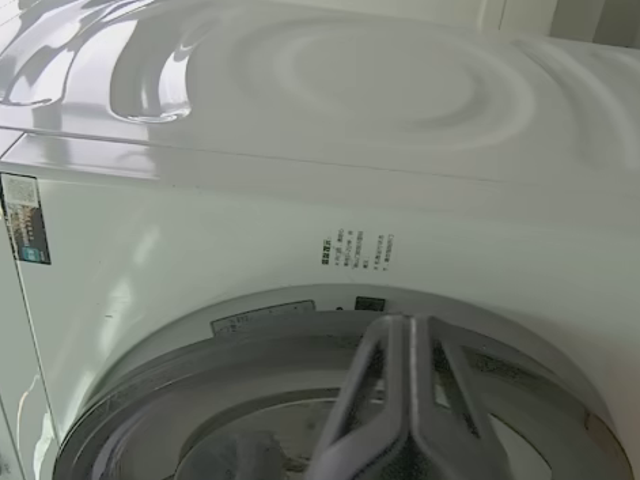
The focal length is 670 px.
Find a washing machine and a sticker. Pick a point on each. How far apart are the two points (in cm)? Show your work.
Washing machine: at (167, 178), depth ≈ 44.9 cm
Sticker: at (23, 216), depth ≈ 45.3 cm
Offset in the image plane ≈ 10.3 cm
Depth offset = 45.3 - 44.9 = 0.4 cm
Total distance = √(offset in the image plane² + depth offset²) = √(10.3² + 0.4²) = 10.3 cm
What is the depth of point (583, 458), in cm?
52.7
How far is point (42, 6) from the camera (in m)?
0.700
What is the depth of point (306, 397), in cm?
49.0
